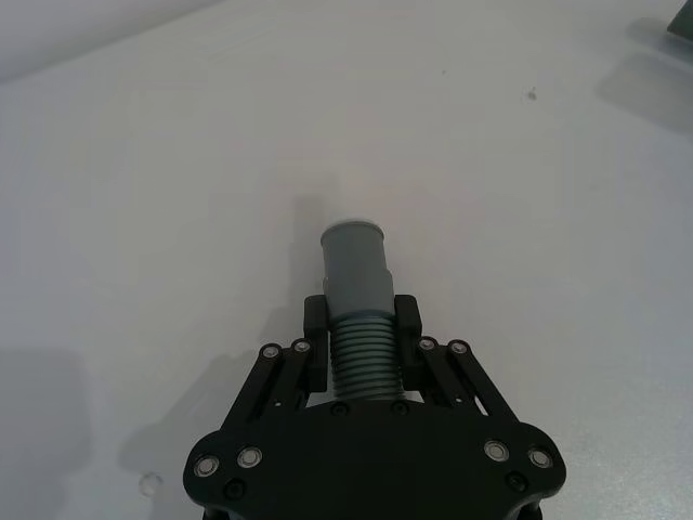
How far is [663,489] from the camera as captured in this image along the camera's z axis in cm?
15.7

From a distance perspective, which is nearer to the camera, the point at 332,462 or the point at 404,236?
the point at 332,462

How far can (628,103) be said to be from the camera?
0.252 m

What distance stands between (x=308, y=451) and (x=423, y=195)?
0.143 meters

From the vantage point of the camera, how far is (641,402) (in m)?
0.170

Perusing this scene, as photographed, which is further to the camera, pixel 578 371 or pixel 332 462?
pixel 578 371

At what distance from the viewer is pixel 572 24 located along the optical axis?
282 mm

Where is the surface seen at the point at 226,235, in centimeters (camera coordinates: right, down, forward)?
(-5.9, -1.3, 21.4)

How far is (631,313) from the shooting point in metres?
0.188

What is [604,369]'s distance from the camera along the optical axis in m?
0.175

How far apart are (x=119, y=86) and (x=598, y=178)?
279mm

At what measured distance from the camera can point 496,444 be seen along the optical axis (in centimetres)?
10.3

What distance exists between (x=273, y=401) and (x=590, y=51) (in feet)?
0.947

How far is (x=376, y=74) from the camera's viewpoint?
0.248 meters

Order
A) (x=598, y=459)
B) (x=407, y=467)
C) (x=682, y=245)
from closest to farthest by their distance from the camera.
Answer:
(x=407, y=467), (x=598, y=459), (x=682, y=245)

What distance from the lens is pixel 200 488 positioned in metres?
0.096

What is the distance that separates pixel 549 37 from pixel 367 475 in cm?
29.2

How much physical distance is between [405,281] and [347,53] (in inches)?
5.91

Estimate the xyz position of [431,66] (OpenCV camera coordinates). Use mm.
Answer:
(51, -115, 251)

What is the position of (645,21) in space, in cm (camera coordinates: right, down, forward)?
(20.6, -16.5, 29.0)

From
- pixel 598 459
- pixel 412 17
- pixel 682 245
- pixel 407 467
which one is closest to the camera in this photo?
pixel 407 467

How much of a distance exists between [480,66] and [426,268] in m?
0.141

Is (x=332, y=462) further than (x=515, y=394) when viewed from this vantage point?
No
